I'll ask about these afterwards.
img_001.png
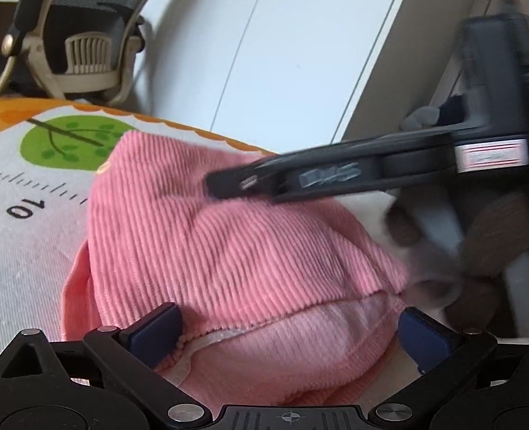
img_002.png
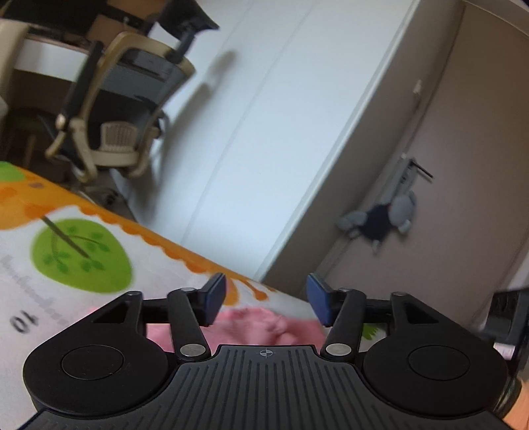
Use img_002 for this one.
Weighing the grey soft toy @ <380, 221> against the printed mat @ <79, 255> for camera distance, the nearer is the printed mat.
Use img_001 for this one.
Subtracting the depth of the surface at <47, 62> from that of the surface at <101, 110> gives -32.9 cm.
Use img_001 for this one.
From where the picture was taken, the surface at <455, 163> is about 13.0 cm away.
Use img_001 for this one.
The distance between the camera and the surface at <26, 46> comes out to 66.1 cm.
